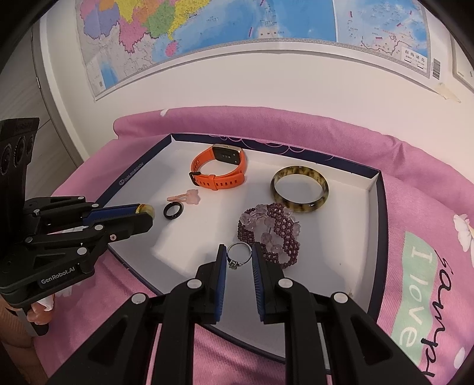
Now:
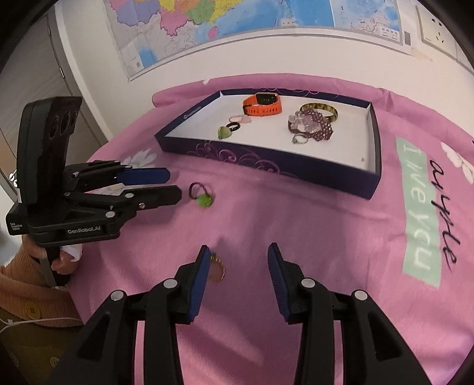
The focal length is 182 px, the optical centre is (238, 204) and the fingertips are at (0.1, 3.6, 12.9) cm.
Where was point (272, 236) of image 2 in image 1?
out of view
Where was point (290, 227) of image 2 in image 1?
out of view
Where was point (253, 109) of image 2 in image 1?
[203, 180]
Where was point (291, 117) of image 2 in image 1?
[244, 216]
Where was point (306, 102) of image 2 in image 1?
[284, 165]
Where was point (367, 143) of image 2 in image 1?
[365, 244]
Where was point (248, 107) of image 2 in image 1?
[196, 176]
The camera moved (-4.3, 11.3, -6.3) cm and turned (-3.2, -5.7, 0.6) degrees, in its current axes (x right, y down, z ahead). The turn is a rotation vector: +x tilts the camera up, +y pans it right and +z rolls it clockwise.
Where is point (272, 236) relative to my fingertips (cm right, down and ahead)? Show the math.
In image 1: out of view, so can't triangulate
Estimated depth ≈ 13.9 cm
Right of the camera = (x - centre x) × depth / focal length = (272 - 238) × 13.9 / 182 = 2.6 cm
Down from the camera = (y - centre y) × depth / focal length = (236 - 204) × 13.9 / 182 = 2.4 cm
Offset = (right, down, depth) - fingertips = (2.6, 2.4, 13.9) - (0.1, 3.6, 12.9) = (2.5, -1.2, 1.0) cm
Would the fingertips close on that exact spot? maybe
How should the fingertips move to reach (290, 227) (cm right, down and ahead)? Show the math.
In image 1: out of view, so can't triangulate
Estimated depth ≈ 13.9 cm
Right of the camera = (x - centre x) × depth / focal length = (290 - 238) × 13.9 / 182 = 4.0 cm
Down from the camera = (y - centre y) × depth / focal length = (227 - 204) × 13.9 / 182 = 1.8 cm
Offset = (right, down, depth) - fingertips = (4.0, 1.8, 13.9) - (0.1, 3.6, 12.9) = (3.9, -1.8, 1.0) cm
Would the fingertips close on that exact spot? maybe
